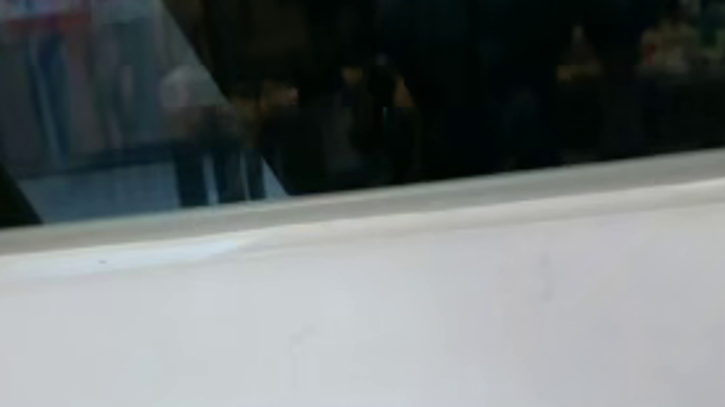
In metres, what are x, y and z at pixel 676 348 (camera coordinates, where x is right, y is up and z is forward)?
(0.241, -0.113, 0.698)

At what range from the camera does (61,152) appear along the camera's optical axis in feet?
2.214

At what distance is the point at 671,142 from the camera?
0.696m

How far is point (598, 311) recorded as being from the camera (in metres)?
0.686

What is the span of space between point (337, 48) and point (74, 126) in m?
0.223

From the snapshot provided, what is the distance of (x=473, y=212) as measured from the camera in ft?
2.165

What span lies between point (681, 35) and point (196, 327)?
43.3 centimetres

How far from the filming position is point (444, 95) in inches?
26.61

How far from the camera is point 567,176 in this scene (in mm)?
688

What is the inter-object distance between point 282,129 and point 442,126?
126 millimetres

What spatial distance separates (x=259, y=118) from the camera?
26.55 inches

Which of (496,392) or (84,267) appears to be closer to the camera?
(84,267)

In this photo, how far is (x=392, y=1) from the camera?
2.137ft

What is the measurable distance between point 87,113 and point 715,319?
20.41 inches

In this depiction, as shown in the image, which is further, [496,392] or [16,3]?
[496,392]

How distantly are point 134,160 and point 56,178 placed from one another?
0.228 ft

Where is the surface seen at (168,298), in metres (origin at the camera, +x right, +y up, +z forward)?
(-0.156, -0.076, 0.665)

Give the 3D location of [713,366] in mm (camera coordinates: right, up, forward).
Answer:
(271, -128, 705)

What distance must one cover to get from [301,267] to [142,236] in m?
0.131

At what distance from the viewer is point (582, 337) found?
0.692 meters
